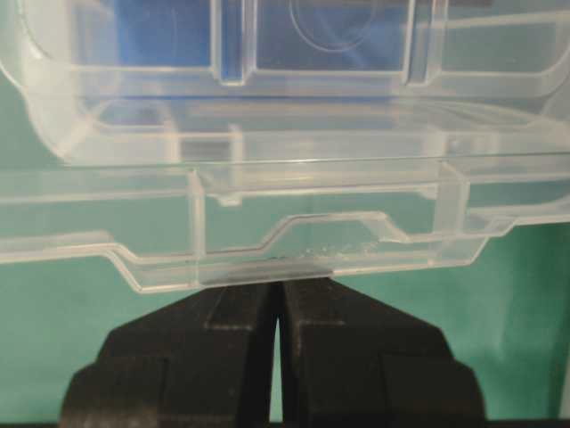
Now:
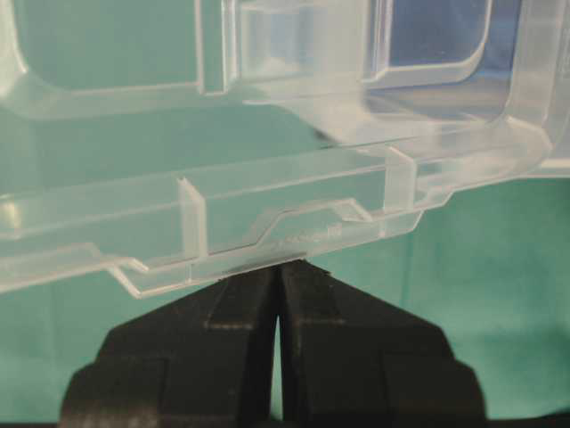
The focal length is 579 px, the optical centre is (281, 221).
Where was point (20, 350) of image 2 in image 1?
out of view
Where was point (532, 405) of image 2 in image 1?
out of view
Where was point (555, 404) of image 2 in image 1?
out of view
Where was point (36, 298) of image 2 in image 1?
out of view
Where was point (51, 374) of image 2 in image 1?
out of view
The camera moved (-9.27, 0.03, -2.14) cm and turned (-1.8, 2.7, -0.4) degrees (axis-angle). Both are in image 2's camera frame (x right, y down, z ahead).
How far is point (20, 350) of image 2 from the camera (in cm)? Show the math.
Match in image 1: out of view, so can't triangulate
Depth by eye ≈ 36.0 cm
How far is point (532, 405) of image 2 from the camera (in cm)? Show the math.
Match in image 1: out of view, so can't triangulate
Depth by eye ≈ 47.7 cm
